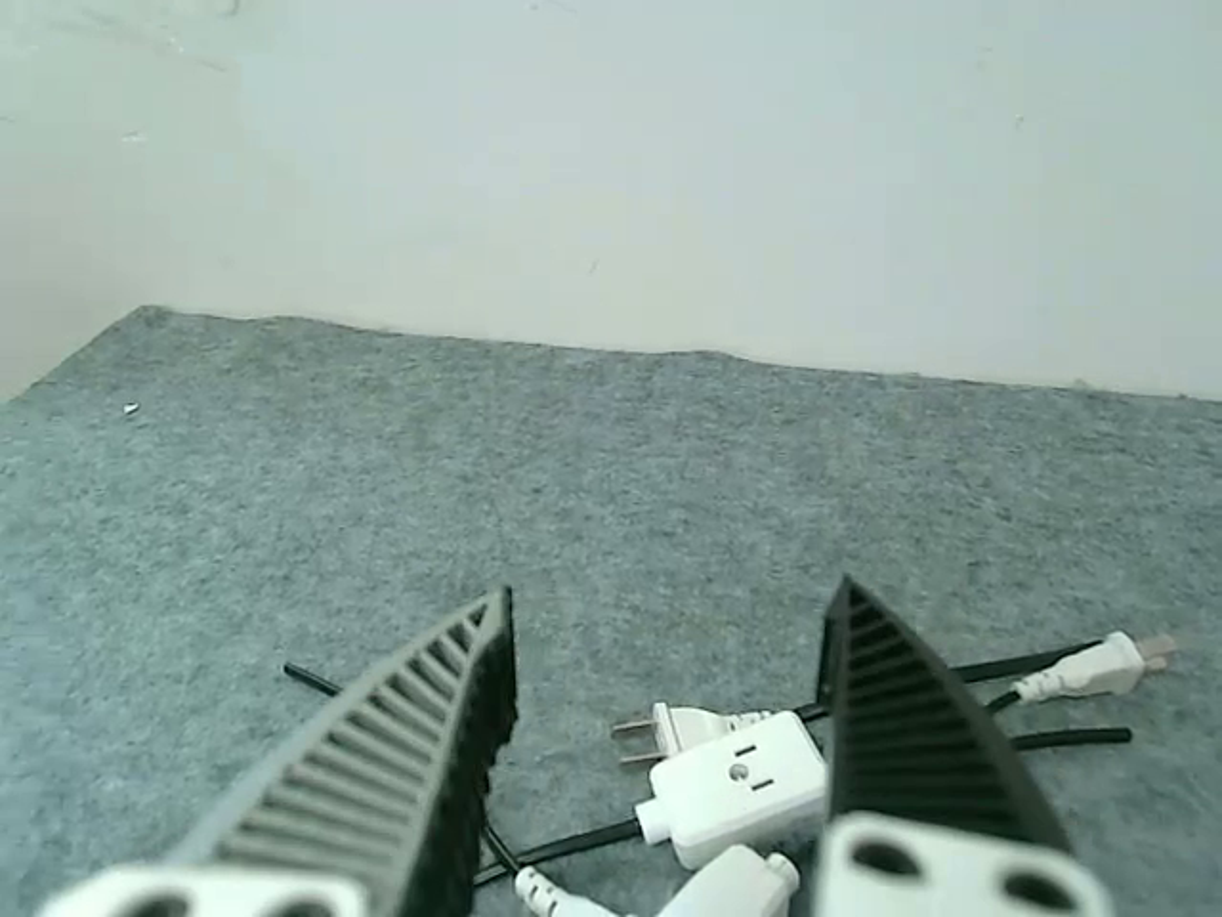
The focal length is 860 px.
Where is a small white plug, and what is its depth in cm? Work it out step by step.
Position in the image: (1110, 667)
Opposite edges: (1050, 698), (1169, 637)
Size in the image = √((1169 - 1050)² + (698 - 637)²) = 134 px
Real size ≈ 4.6 cm
Depth = focal length × real size / size in the image = 860 × 4.6 / 134 = 29.5 cm
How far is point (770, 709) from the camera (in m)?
0.293
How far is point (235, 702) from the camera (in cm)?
30.9
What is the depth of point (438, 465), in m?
0.413
